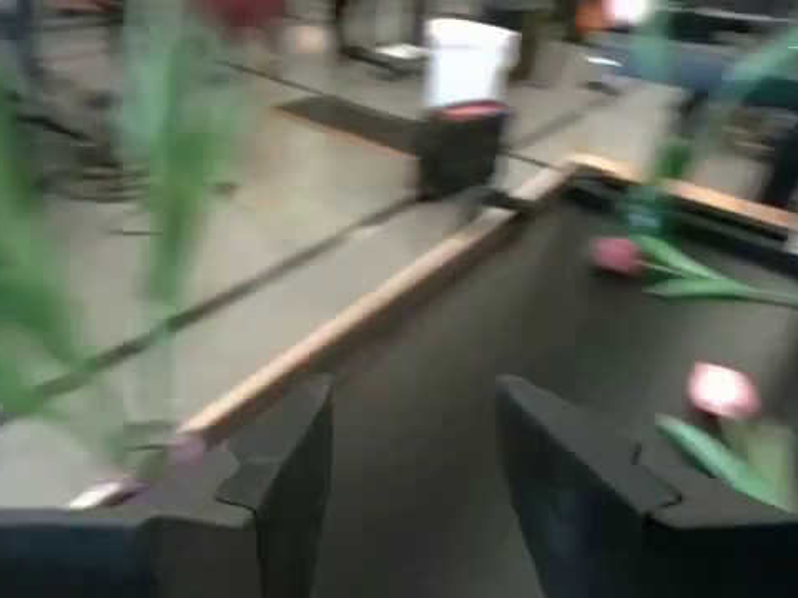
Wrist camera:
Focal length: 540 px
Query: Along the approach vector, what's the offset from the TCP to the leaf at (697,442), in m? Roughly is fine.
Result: The leaf at (697,442) is 0.24 metres ahead.
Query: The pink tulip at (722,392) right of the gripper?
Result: Yes
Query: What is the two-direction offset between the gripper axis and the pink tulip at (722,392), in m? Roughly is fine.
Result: It's 0.27 metres right and 0.16 metres down.
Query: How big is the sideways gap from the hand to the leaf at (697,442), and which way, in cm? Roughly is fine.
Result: Maybe 23 centimetres right.
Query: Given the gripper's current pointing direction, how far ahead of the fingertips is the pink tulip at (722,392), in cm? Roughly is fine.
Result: 28 centimetres.
